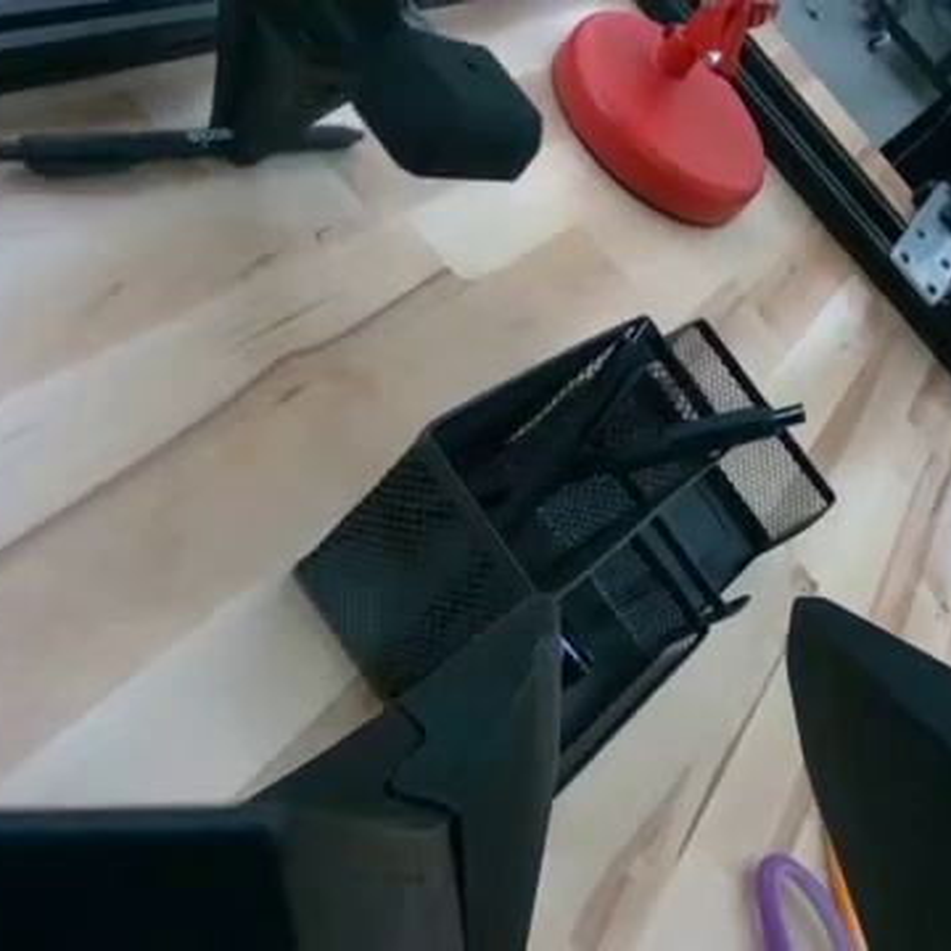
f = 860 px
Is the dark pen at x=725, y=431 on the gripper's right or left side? Pretty sure it's right.
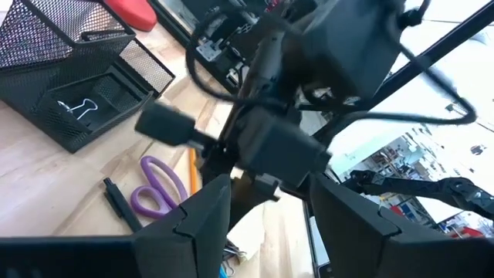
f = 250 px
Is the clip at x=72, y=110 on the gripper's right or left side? Pretty sure it's left.
